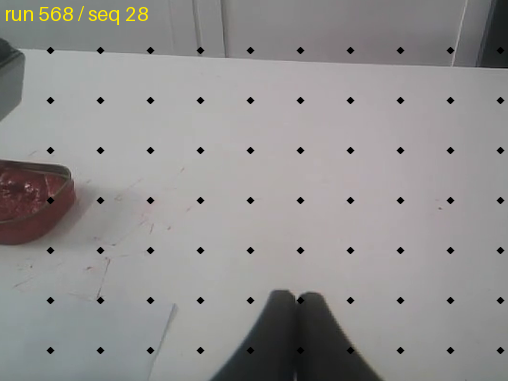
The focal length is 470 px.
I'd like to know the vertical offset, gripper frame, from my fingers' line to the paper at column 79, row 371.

About 126 millimetres down.

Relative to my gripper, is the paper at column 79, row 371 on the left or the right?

The answer is left.

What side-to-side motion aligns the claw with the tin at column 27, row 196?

223 millimetres left, more or less.

